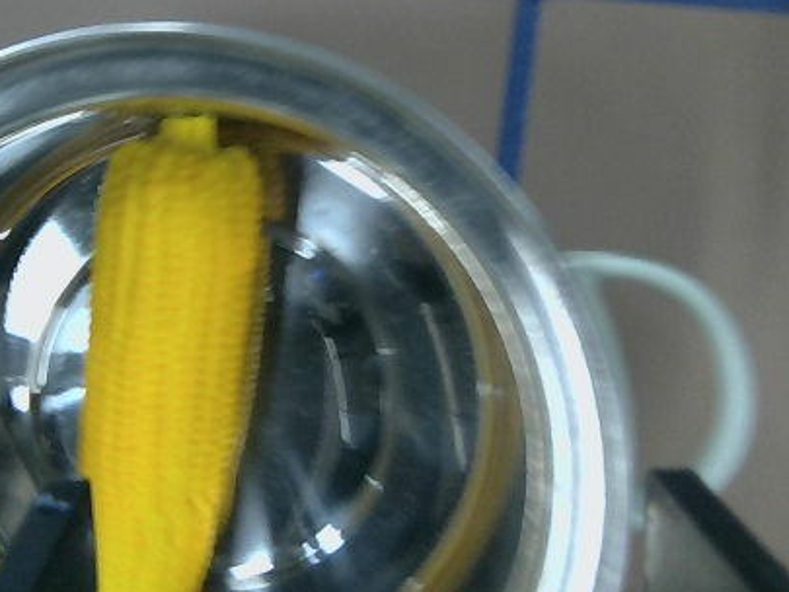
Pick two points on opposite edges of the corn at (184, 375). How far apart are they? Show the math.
Actual span ≈ 5.3 cm
Endpoints: (87, 368), (254, 381)
Span in pixels = √((254 − 87)² + (381 − 368)²) = 168 px
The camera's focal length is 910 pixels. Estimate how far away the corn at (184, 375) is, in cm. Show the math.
Distance from the camera = focal length × actual span / span in pixels = 910 × 5.3 / 168 = 28.7 cm
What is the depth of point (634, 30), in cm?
34.4
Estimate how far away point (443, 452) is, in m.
0.285
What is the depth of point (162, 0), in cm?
36.0
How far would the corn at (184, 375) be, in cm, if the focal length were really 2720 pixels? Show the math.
Distance from the camera = focal length × actual span / span in pixels = 2720 × 5.3 / 168 = 85.8 cm
